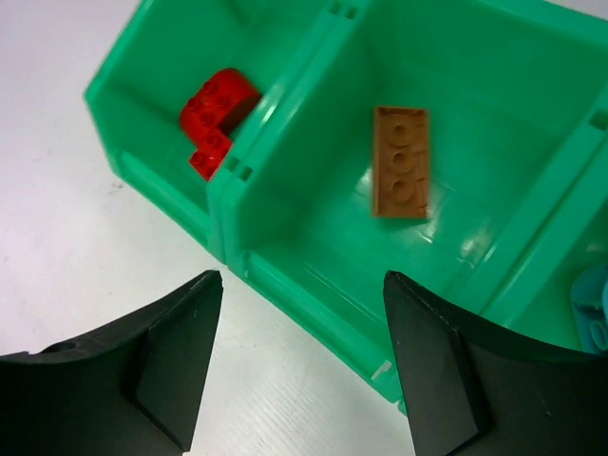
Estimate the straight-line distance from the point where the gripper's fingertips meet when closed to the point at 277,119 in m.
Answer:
0.08

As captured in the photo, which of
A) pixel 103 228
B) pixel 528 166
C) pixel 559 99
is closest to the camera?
pixel 559 99

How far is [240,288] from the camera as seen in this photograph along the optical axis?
256 millimetres

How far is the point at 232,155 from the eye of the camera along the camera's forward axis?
7.11 inches

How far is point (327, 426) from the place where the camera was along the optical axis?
22.4 cm

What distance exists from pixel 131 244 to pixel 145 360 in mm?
233

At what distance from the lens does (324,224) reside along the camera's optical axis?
0.778ft

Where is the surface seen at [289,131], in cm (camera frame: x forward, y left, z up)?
(17.4, 0.5, 4.4)

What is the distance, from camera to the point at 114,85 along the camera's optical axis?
0.22 meters

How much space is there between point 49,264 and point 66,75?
176 millimetres

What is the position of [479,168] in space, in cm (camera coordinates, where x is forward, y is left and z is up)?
(21.3, -10.2, 3.3)

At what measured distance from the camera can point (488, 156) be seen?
0.21 metres

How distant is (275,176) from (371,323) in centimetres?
9.1

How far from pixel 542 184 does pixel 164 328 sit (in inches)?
5.34

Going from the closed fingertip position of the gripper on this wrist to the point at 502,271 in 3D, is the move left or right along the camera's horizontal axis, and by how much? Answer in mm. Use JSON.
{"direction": "right", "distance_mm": 73}

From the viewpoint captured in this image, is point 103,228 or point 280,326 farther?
point 103,228

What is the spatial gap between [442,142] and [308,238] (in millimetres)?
100

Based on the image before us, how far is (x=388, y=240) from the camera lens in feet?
0.73

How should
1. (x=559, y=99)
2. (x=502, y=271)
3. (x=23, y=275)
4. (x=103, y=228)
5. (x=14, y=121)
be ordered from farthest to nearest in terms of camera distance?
1. (x=14, y=121)
2. (x=23, y=275)
3. (x=103, y=228)
4. (x=559, y=99)
5. (x=502, y=271)

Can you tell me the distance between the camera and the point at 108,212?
305 millimetres

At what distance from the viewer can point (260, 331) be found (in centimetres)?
24.7

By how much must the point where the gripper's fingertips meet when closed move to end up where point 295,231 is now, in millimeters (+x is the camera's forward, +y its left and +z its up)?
(90, 3, 18)

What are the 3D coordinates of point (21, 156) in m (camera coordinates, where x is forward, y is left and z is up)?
(0.350, 0.265, 0.066)

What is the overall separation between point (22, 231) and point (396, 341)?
1.160 ft

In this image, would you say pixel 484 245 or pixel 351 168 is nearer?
pixel 484 245

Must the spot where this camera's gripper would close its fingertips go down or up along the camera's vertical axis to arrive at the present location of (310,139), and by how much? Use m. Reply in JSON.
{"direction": "up", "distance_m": 0.066}

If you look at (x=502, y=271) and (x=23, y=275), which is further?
(x=23, y=275)
